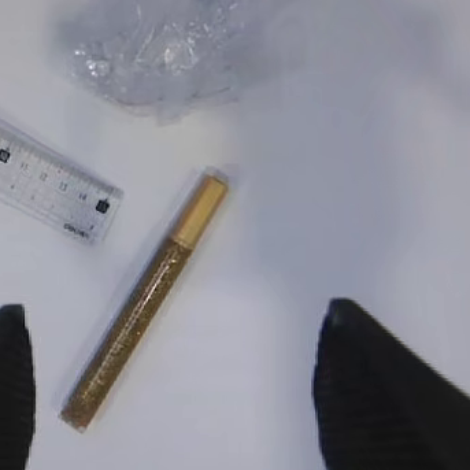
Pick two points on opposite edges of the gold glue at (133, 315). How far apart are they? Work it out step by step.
Physical size ≈ 13.1 cm
Opposite edges: (69, 423), (219, 174)
Size in pixels = √((219 - 69)² + (423 - 174)²) = 291 px
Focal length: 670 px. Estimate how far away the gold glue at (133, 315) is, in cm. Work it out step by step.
Depth = focal length × physical size / size in pixels = 670 × 13.1 / 291 = 30.2 cm
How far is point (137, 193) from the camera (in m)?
0.306
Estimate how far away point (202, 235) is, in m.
0.304
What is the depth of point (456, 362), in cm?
29.7
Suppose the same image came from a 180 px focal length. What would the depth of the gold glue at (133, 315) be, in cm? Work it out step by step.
Depth = focal length × physical size / size in pixels = 180 × 13.1 / 291 = 8.1 cm
